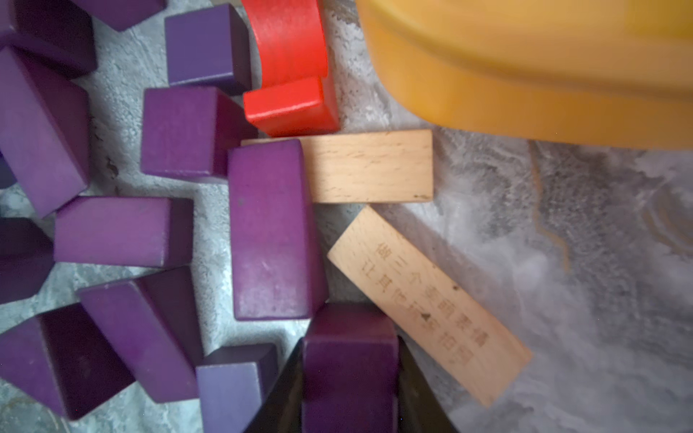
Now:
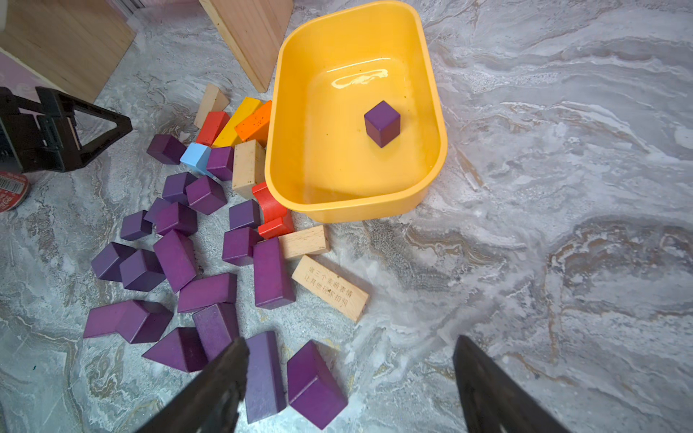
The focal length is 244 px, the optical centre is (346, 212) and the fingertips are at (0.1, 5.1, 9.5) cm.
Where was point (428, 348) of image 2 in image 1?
out of view
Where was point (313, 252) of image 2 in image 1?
[393, 201]
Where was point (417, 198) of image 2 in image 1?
out of view
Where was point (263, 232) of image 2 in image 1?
[259, 116]
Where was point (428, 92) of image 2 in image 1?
out of view
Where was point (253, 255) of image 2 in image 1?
[229, 177]
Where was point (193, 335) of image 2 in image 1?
[85, 325]
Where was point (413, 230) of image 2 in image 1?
[672, 200]
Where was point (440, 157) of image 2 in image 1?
out of view
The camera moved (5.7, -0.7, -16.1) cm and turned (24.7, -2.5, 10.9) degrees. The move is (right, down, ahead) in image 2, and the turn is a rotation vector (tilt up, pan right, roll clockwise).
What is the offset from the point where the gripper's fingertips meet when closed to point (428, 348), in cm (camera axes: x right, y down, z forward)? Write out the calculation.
In image 1: out of view, so can't triangulate
Estimated depth: about 20.4 cm
Right of the camera: about 6.9 cm
Down from the camera: about 10.7 cm
Offset = (right, down, depth) - fingertips = (6.9, 10.7, 20.4) - (0.1, 5.1, 9.5) = (6.8, 5.6, 10.9) cm
Would closing now pinch that exact spot? no
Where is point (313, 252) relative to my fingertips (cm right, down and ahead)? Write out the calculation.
In image 1: (393, 201)
Lens distortion: small
Corrected for the turn = (393, 201) rotated by (-24.7, 2.5, -10.9) degrees = (415, 300)
Parallax in x = 415 - 313 = 102 px
Pixels from centre = 415 - 346 = 69 px
Depth = (focal length * move right - pixels from centre * move ahead) / parallax = (244 * 5.7 - 69 * (-16.1)) / 102 = (1390.8 - (-1110.9)) / 102 = 2501.7 / 102 = 24.5 cm
Right of the camera: about -3.3 cm
Down from the camera: about 3.7 cm
Offset = (right, down, depth) - fingertips = (-3.3, 3.7, 24.5) - (0.1, 5.1, 9.5) = (-3.4, -1.4, 15.0) cm
Would closing now pinch that exact spot? no
